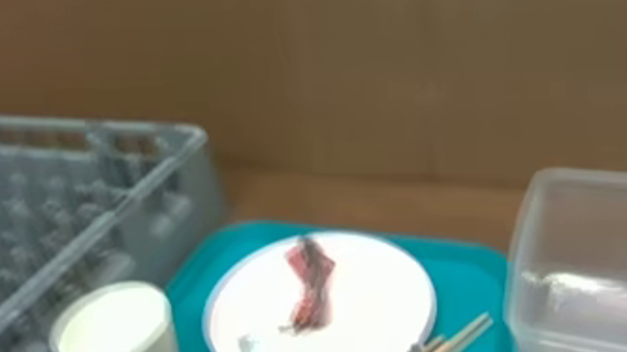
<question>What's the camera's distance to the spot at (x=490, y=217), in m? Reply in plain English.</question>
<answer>In camera coordinates, the spot at (x=490, y=217) has a depth of 0.620 metres.</answer>
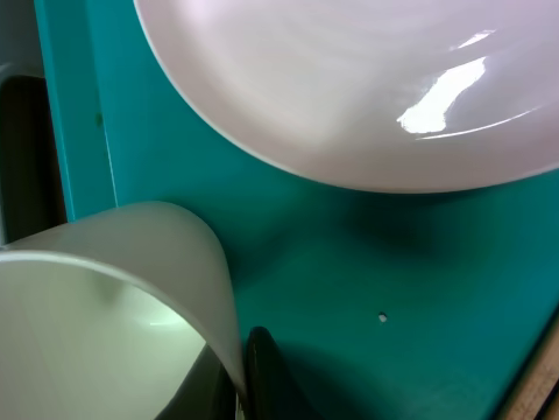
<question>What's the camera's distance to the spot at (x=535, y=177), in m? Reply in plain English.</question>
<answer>In camera coordinates, the spot at (x=535, y=177) has a depth of 0.121 metres.</answer>
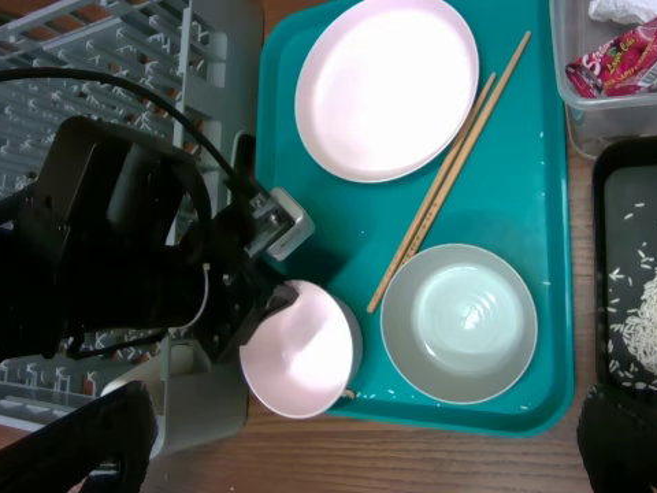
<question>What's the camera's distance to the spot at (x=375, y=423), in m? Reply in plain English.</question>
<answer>In camera coordinates, the spot at (x=375, y=423) has a depth of 0.404 metres.</answer>
